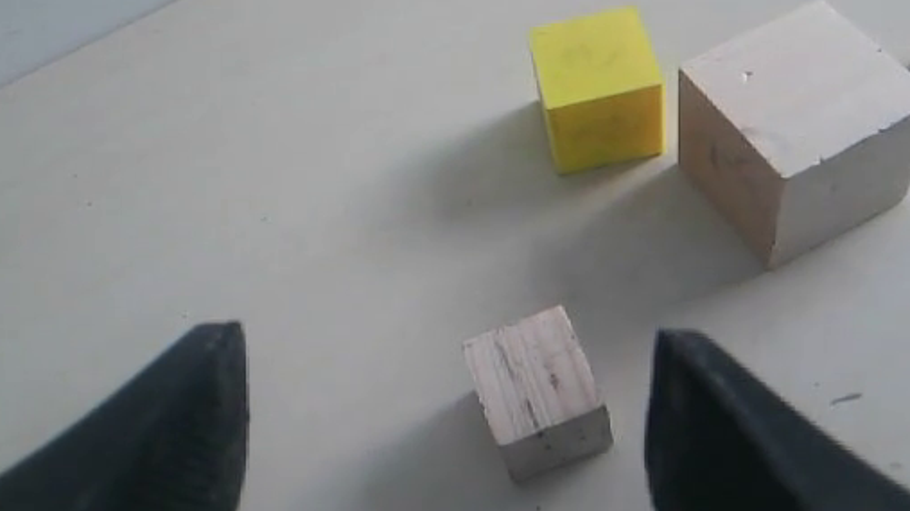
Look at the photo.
Query: In physical terms, which is narrower: the large block at <803, 124> or the yellow cube at <596, 65>?
Result: The yellow cube.
Query: In the frame, is the large block at <803, 124> to the right or to the left of the yellow cube at <596, 65>?
Result: Right.
